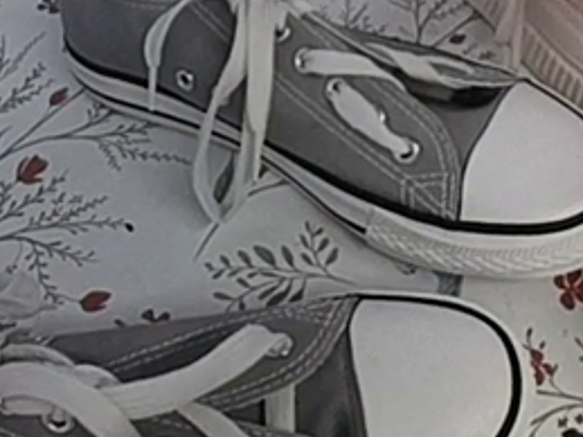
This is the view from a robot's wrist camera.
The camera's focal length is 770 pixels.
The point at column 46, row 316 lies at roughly 29.2 cm from the camera.
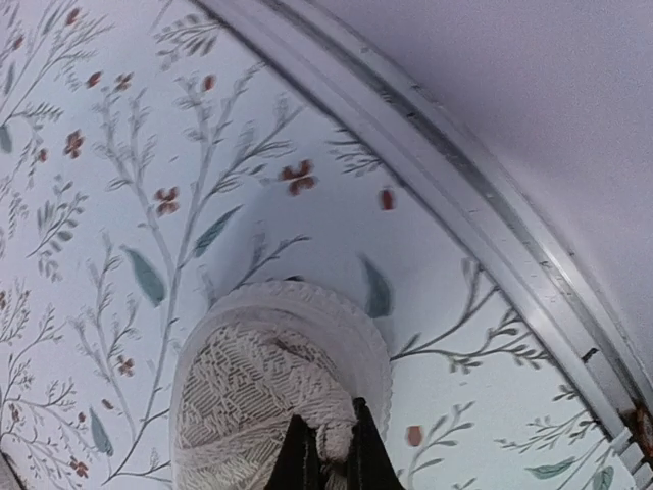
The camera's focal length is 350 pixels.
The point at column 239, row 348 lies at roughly 10.8 cm from the camera.
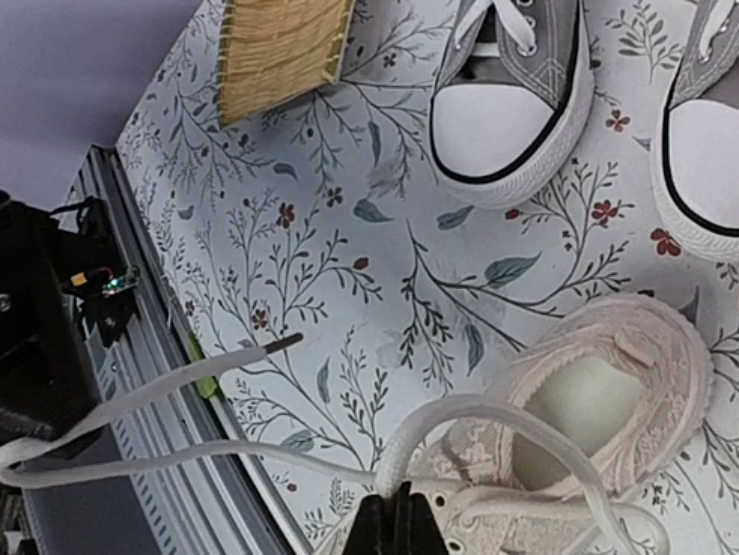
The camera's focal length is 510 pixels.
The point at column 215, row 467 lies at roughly 37.1 cm from the camera.
